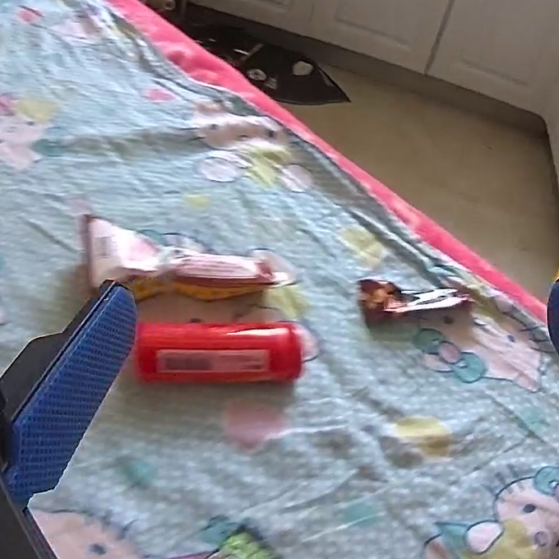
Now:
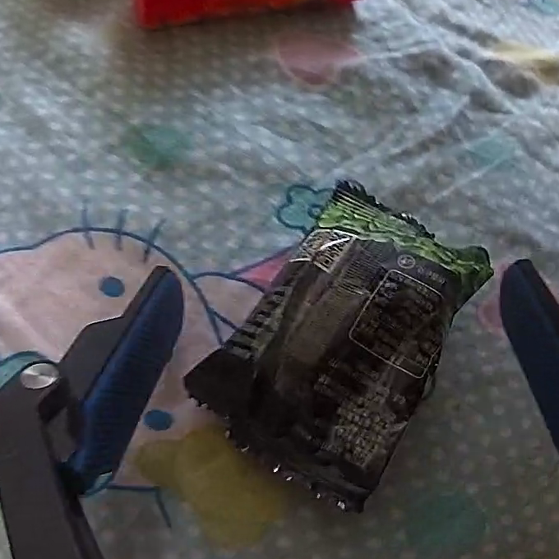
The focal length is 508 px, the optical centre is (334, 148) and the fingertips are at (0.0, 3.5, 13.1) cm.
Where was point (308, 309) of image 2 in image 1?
out of view
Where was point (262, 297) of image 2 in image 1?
out of view
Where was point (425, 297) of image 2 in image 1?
out of view
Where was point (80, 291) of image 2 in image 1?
[80, 548]
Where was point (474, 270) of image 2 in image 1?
out of view
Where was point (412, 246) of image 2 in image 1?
out of view
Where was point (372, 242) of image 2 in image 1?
out of view
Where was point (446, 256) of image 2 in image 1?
out of view
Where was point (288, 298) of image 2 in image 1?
out of view
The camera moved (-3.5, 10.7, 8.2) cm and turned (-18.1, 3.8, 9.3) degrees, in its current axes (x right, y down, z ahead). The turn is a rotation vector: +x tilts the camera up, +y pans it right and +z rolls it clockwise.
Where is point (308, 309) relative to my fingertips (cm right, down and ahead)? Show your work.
Same point in image 1: out of view, so can't triangulate
Depth by eye ≈ 11.3 cm
Right of the camera = (x − centre x) × depth ÷ focal length = (308 − 334) × 11.3 ÷ 508 = -0.6 cm
Down from the camera = (y − centre y) × depth ÷ focal length = (309 − 148) × 11.3 ÷ 508 = 3.6 cm
Offset = (right, down, depth) − fingertips = (-0.6, 3.6, 11.3) − (0.0, 3.5, 13.1) = (-0.6, 0.1, -1.8) cm
Would the fingertips close on that exact spot? yes
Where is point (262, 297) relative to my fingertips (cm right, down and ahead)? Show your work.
Same point in image 1: out of view, so can't triangulate
Depth by eye ≈ 11.9 cm
Right of the camera ≈ -1.8 cm
Down from the camera ≈ 3.6 cm
Offset = (right, down, depth) − fingertips = (-1.8, 3.6, 11.9) − (0.0, 3.5, 13.1) = (-1.8, 0.1, -1.2) cm
Would the fingertips close on that exact spot? yes
